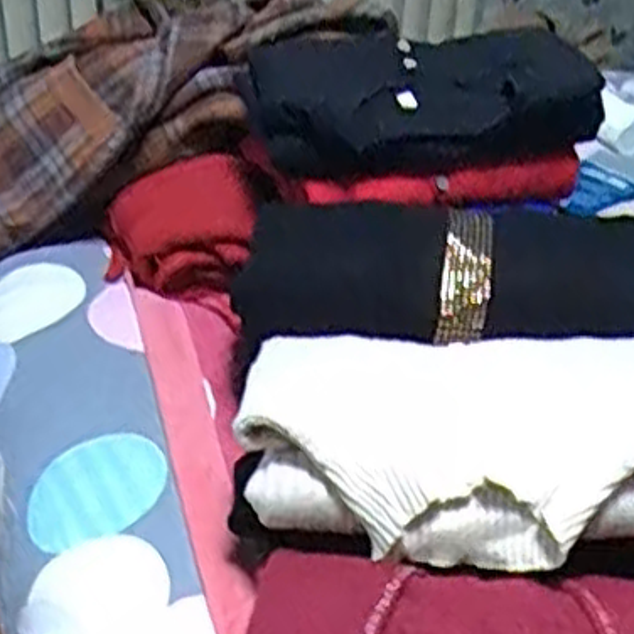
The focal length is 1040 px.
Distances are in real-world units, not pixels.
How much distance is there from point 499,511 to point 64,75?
0.585 metres

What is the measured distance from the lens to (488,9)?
7.189ft

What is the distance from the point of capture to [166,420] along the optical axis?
738 mm

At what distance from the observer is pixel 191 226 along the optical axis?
2.956 ft

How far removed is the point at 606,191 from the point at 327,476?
0.580m

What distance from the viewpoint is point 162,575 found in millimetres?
628

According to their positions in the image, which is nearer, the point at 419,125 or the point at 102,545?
the point at 102,545

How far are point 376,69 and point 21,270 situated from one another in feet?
1.129

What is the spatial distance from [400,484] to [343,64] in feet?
1.311

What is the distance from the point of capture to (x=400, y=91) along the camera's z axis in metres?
0.832

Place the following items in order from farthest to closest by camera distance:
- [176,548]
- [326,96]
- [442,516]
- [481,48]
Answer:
[481,48] → [326,96] → [176,548] → [442,516]

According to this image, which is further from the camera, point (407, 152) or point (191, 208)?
point (191, 208)

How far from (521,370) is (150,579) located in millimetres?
260

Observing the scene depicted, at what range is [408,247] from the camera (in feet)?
2.717

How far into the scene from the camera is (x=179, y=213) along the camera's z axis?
2.979ft

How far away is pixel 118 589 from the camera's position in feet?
2.038

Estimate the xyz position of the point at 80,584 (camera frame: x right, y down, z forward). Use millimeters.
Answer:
(-146, 164, 634)

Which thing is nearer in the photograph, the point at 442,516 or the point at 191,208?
the point at 442,516

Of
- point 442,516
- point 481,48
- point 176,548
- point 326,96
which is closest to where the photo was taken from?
point 442,516

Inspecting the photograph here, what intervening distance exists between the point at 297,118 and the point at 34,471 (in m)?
0.321

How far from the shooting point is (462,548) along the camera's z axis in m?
0.574

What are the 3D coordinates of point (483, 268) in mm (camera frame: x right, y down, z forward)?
(110, -32, 695)

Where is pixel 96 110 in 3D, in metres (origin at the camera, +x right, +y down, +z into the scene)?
(-0.188, -0.176, 0.914)
